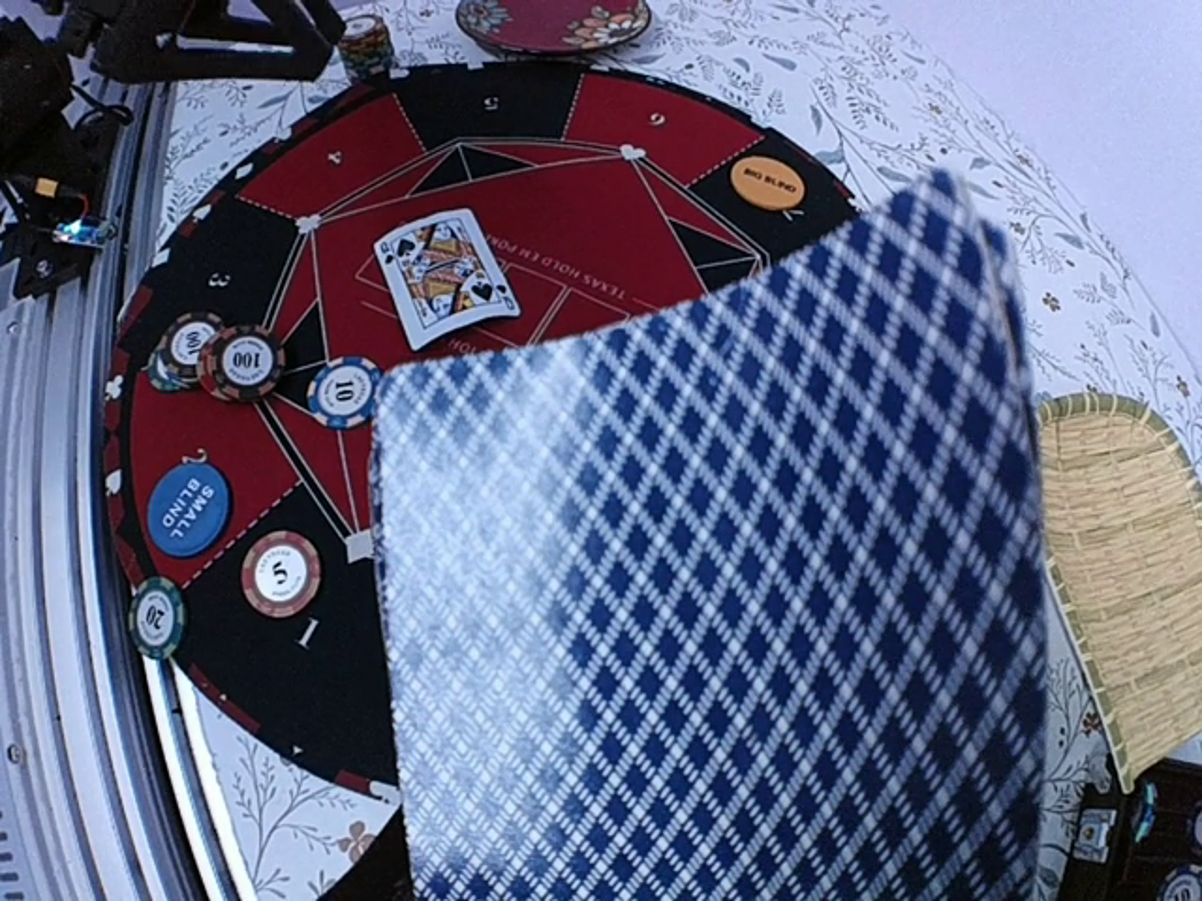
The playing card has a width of 59 millimeters.
